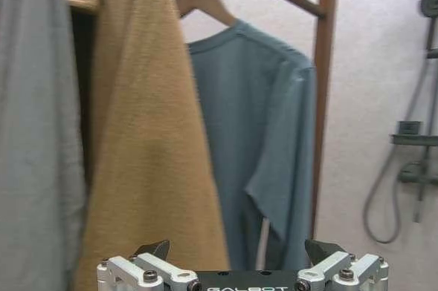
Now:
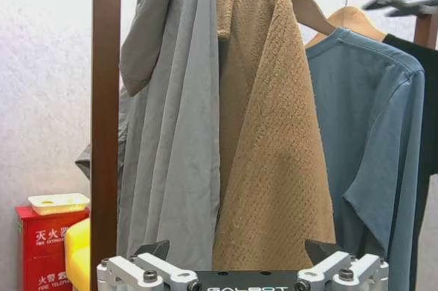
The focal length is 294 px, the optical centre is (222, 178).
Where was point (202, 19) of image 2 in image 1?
out of view
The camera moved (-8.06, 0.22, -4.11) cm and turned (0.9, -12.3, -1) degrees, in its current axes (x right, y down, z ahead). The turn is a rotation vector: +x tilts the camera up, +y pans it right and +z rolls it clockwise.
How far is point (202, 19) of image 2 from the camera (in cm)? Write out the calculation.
In image 1: out of view, so can't triangulate
Depth by eye ≈ 30.4 cm
